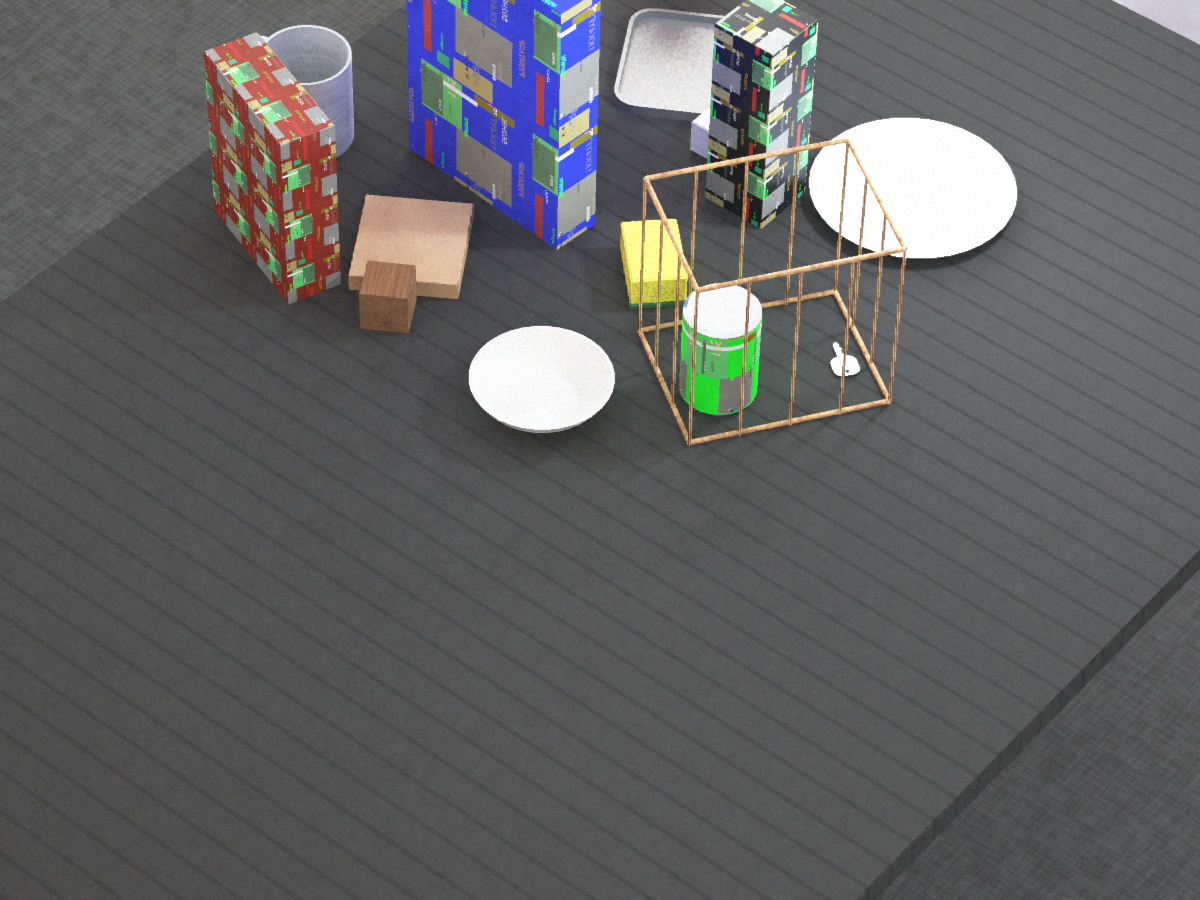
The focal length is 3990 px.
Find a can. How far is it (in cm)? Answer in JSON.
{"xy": [720, 350], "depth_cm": 370.9}
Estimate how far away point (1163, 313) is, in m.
3.886
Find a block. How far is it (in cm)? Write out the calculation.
Pixel: (387, 296)
Edge pixels: (384, 330), (391, 263)
Size in pixels = √((391 - 384)² + (330 - 263)²) = 67 px
True size ≈ 6.5 cm
Depth = focal length · true size / size in pixels = 3990 · 6.5 / 67 = 387.1 cm
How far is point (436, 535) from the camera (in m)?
3.663
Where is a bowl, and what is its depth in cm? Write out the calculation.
Pixel: (541, 378)
Edge pixels: (469, 379), (614, 379)
Size in pixels = 614 - 469 = 145 px
True size ≈ 13.7 cm
Depth = focal length · true size / size in pixels = 3990 · 13.7 / 145 = 377.0 cm
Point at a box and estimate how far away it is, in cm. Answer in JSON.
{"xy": [760, 106], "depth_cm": 384.9}
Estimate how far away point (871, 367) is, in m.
3.819
